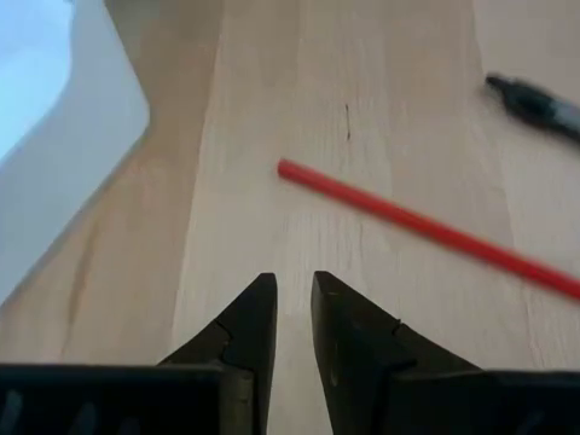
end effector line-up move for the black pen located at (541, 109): Right: 11.5 centimetres and up: 4.4 centimetres
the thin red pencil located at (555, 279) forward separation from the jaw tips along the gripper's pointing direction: 3.7 centimetres
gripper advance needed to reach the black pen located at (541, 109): 8.3 centimetres
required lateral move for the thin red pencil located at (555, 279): Right
